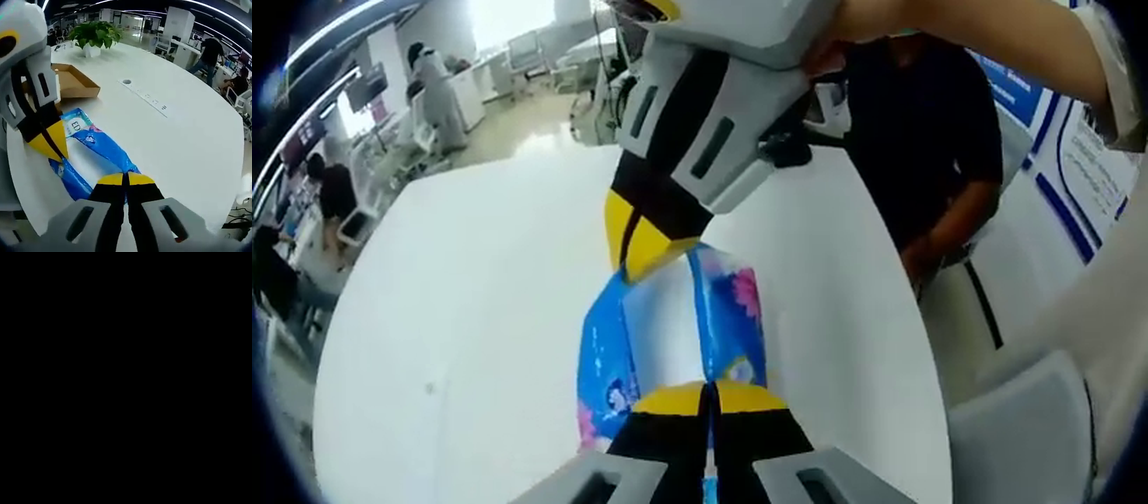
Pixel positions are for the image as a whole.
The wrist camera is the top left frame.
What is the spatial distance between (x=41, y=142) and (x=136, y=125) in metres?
0.279

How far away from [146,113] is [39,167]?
381 mm

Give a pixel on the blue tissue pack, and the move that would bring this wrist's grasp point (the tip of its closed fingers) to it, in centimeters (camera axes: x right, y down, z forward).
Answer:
[97, 149], offset (-4.9, -2.2, 0.8)

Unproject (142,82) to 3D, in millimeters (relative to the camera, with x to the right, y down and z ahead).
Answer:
(77, -207, 498)

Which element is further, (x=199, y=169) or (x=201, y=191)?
(x=199, y=169)

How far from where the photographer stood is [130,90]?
0.448 meters

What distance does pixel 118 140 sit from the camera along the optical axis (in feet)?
0.997

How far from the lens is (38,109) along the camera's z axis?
0.277 ft

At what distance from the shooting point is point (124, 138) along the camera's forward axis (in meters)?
0.311

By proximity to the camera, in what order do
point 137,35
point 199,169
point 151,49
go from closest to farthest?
point 199,169 → point 151,49 → point 137,35

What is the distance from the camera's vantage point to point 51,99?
0.297 ft

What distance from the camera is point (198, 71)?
2.130 metres

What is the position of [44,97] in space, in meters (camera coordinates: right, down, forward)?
(-0.081, -0.029, 0.085)

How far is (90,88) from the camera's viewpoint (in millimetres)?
328

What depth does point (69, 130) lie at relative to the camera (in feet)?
0.862

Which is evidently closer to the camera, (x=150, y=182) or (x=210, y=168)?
(x=150, y=182)

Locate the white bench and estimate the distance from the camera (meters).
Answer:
(188, 121), 0.380 meters

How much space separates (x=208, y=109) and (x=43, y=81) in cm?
62.4

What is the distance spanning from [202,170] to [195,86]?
0.537 meters
